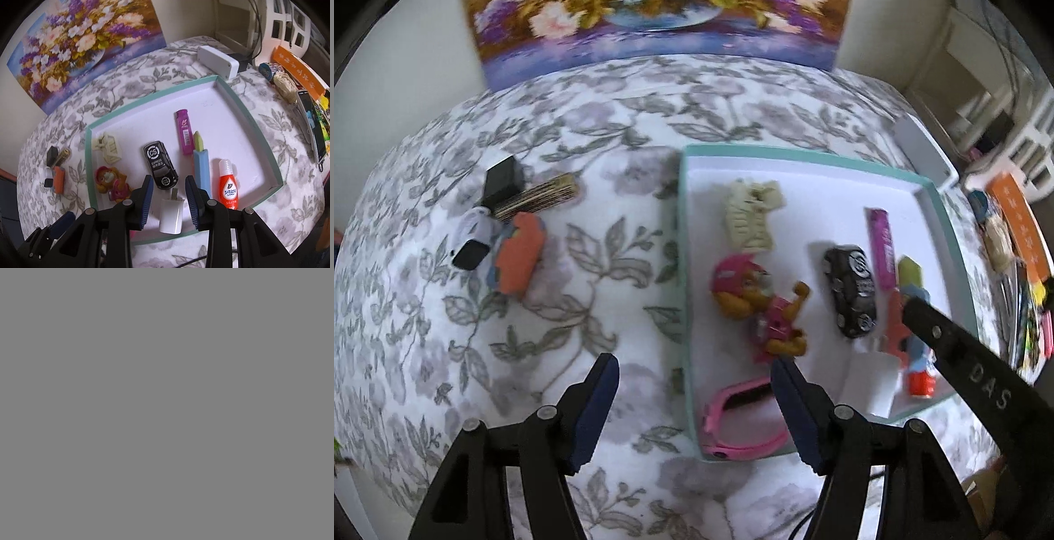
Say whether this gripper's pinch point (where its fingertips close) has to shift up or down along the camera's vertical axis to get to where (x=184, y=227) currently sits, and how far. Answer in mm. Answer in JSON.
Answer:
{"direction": "down", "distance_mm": 78}

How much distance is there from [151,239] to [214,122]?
0.666 feet

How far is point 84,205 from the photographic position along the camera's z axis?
19.1 cm

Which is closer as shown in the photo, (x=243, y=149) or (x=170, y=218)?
(x=170, y=218)

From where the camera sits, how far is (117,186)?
0.539 ft

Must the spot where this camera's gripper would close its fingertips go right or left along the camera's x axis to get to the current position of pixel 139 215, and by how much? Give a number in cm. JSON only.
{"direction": "left", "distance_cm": 1.9}

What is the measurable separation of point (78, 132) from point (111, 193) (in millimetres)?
204

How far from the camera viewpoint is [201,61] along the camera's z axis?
265 millimetres

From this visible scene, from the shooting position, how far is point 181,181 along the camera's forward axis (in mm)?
175

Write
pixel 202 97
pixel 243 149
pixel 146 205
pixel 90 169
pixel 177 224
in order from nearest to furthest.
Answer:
1. pixel 146 205
2. pixel 177 224
3. pixel 243 149
4. pixel 90 169
5. pixel 202 97

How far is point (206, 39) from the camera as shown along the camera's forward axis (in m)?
0.326

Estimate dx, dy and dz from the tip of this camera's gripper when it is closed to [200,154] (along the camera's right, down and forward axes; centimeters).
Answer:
(3.7, -2.6, 1.5)

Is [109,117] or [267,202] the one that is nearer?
[267,202]

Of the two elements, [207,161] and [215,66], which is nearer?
[207,161]

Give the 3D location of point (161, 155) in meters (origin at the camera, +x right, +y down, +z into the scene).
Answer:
(-0.007, 0.013, 0.167)

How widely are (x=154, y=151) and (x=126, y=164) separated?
6.4cm

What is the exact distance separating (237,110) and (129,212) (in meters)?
0.217

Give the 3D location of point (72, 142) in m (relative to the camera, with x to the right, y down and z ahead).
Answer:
(-0.241, -0.007, 0.256)

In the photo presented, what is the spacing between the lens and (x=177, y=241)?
145 millimetres

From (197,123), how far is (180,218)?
0.484 ft

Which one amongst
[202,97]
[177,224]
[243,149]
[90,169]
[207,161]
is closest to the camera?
[177,224]

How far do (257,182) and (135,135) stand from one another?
0.218 meters

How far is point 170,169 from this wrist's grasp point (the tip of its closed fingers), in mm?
36

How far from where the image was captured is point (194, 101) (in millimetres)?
222

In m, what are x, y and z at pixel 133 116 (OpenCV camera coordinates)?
(-0.066, -0.056, 0.236)

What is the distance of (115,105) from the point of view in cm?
26.5

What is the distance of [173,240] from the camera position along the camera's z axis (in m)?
0.146
